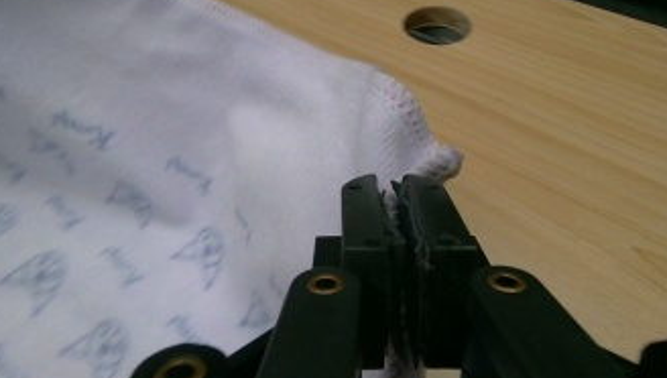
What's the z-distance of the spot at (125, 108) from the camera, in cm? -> 22.2
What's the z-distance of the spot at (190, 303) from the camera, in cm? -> 19.1
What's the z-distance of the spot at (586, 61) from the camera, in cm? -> 28.3
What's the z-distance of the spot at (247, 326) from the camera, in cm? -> 17.7
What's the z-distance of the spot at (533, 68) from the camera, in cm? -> 28.2
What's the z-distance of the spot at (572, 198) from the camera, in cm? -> 22.2
